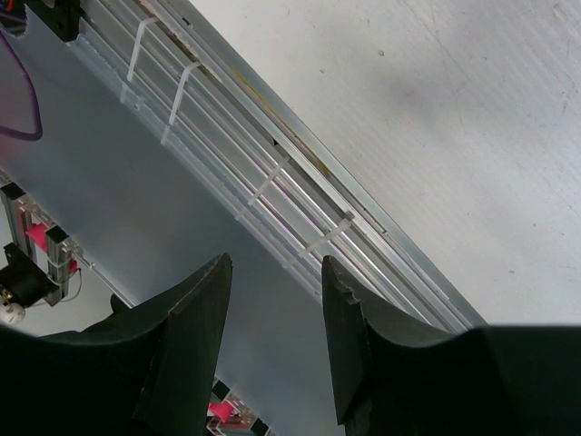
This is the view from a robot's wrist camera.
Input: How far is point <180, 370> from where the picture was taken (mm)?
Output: 83 mm
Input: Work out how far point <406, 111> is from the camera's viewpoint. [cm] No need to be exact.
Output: 20 cm
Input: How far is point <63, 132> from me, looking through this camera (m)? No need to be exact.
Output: 0.43 m
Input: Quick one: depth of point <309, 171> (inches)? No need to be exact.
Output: 11 in
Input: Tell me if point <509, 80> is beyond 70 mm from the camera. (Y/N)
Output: Y
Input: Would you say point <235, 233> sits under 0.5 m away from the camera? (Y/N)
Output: Y
